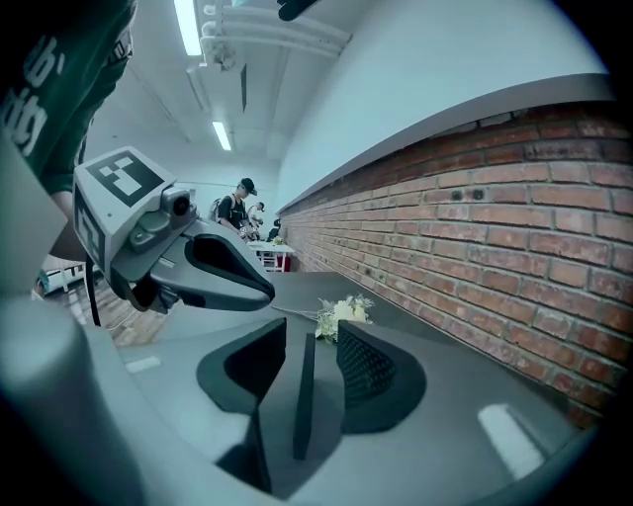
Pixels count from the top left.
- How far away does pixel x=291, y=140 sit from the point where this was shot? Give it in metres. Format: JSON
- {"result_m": 2.69}
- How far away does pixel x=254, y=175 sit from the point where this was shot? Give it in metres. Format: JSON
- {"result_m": 4.05}
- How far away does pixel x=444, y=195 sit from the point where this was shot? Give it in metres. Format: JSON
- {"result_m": 0.41}
